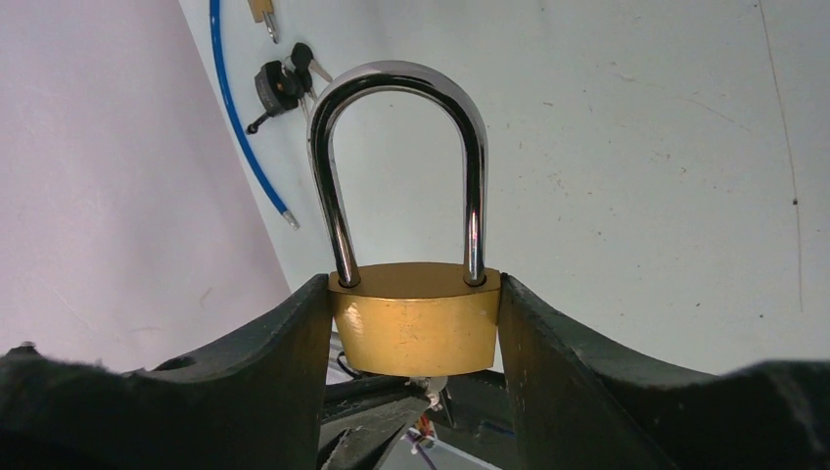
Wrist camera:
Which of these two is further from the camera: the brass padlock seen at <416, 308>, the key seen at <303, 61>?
the key
